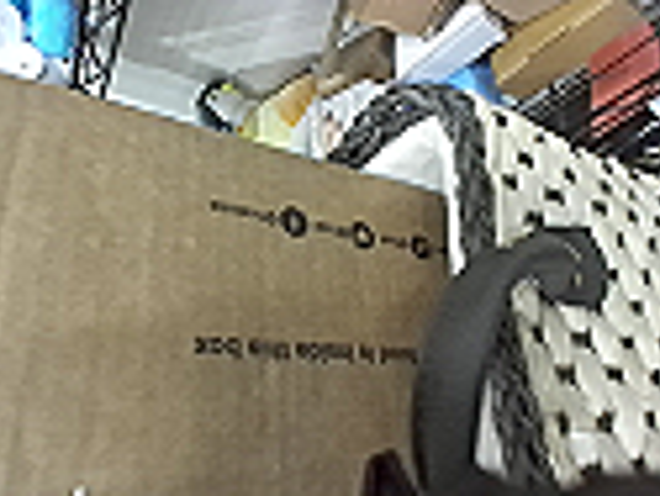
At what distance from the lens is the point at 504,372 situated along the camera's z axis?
0.639 feet

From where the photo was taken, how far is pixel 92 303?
0.549 feet

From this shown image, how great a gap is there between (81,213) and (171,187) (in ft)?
0.12

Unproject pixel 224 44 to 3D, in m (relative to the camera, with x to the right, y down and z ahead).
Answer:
(-0.149, -0.287, 0.657)

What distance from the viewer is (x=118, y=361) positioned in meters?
0.17

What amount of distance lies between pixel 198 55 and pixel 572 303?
2.063ft

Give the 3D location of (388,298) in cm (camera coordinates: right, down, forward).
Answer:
(2.9, 2.5, 23.0)

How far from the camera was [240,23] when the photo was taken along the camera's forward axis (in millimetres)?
624

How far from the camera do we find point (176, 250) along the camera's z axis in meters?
0.19

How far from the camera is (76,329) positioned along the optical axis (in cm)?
16.2

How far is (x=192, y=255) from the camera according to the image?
0.623 ft

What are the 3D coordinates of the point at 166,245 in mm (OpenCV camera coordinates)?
(-65, -1, 186)

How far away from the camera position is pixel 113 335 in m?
0.17

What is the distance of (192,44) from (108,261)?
1.894ft

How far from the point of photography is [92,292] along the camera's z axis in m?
0.17
